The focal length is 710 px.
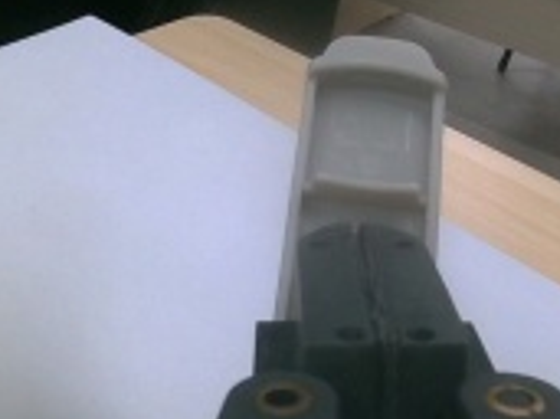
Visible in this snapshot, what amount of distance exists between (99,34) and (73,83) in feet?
0.21

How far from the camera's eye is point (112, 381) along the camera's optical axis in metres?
0.25

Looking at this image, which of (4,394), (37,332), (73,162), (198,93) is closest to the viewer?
(4,394)

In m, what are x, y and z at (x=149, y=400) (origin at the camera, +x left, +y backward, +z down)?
(0.045, -0.245, 0.067)

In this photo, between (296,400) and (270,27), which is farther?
(270,27)

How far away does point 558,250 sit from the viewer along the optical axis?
1.162 feet

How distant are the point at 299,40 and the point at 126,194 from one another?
106.1cm

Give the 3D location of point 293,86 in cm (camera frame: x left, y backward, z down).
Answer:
(-0.9, -46.3, -7.9)

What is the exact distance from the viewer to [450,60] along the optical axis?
76.08 inches

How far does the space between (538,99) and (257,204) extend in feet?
5.33

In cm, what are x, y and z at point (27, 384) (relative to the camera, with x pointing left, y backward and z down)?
(8.9, -24.8, 6.2)

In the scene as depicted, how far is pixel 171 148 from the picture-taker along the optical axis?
36.5 centimetres

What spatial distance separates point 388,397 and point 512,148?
5.391ft

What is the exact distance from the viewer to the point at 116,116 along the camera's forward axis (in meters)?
0.39

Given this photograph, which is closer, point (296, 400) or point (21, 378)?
point (296, 400)

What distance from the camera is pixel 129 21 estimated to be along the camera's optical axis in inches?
38.71

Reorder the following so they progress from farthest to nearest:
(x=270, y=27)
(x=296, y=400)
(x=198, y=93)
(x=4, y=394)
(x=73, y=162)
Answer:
(x=270, y=27) → (x=198, y=93) → (x=73, y=162) → (x=4, y=394) → (x=296, y=400)

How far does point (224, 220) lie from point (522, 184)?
0.575ft

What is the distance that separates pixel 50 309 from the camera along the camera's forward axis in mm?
276

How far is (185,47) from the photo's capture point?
497mm

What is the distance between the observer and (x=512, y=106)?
176.9cm

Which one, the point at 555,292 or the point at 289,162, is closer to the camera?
the point at 555,292

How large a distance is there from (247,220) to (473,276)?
0.10 meters
